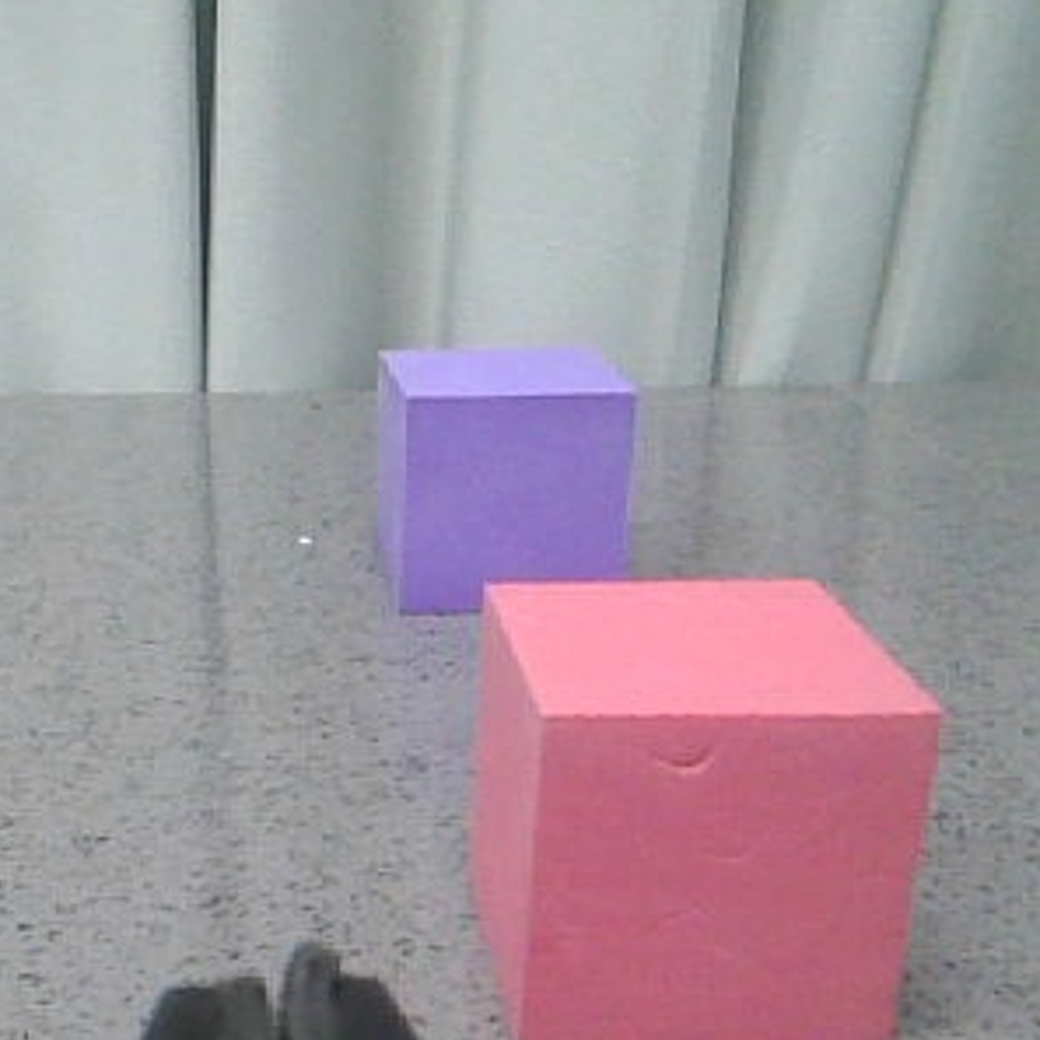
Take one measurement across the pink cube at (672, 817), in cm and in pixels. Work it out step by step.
True size ≈ 7.7 cm
Endpoints: (474, 817), (926, 817)
Size in pixels = 926 − 474 = 452 px
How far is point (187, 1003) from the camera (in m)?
0.11
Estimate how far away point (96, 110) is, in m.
0.67
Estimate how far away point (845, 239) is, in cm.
69.6
